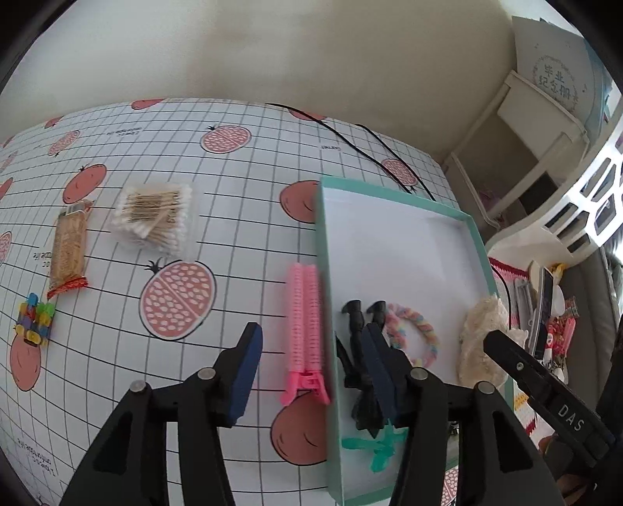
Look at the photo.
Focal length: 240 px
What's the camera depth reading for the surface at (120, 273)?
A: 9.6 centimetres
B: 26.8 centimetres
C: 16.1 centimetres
C
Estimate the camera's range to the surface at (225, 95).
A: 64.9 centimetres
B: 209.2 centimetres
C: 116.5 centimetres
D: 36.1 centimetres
D
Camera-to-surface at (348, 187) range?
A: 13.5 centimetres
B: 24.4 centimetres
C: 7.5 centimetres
B
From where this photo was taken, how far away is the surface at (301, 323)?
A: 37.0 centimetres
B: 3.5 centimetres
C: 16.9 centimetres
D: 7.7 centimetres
C
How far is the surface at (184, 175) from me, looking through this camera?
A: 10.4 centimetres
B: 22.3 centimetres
B
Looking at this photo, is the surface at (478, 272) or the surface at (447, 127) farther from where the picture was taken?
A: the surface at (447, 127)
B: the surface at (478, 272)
A
